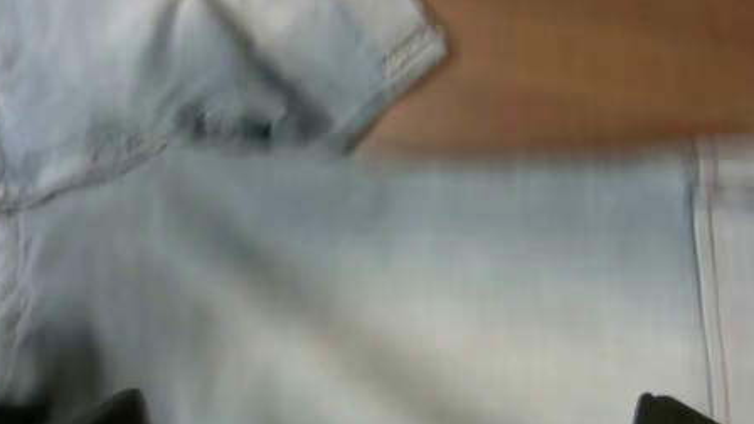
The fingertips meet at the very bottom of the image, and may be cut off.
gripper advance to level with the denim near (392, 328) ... 17.2 centimeters
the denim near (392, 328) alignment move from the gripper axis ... left by 0.7 centimeters / down by 10.5 centimeters
